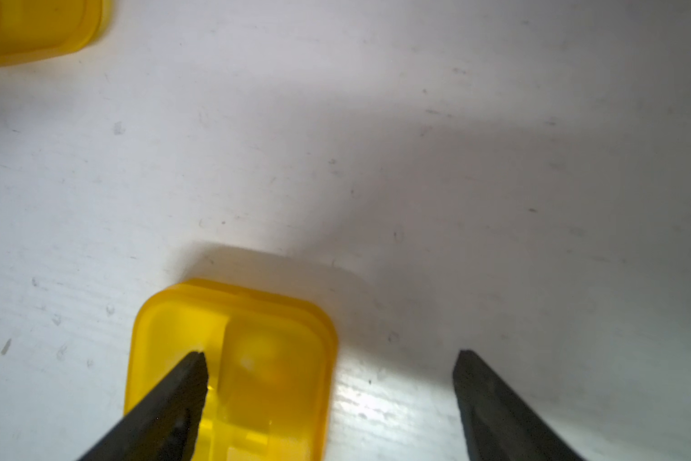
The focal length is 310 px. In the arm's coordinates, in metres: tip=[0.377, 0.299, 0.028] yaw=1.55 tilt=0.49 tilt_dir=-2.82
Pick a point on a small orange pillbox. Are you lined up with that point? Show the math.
Small orange pillbox: pixel (267, 376)
Where the gripper would land: (342, 340)
Error right in the image ~ -0.022 m
Error up in the image ~ -0.005 m
Image right, in the arm's axes = (cos(yaw), sin(yaw)) = (cos(1.55), sin(1.55)) = (0.021, 1.000)
Image up, in the arm's axes = (-sin(yaw), cos(yaw)) = (-1.000, 0.021)
Move = error right * image right + error up * image up = -0.022 * (0.021, 1.000) + (-0.005) * (-1.000, 0.021) = (0.005, -0.022) m
Target = tip + move = (0.377, 0.299) + (0.005, -0.022) = (0.382, 0.277) m
Distance to move = sqrt(0.005**2 + (-0.022)**2) = 0.023 m
Lined up (within 0.02 m)? 0.023 >= 0.02, so no
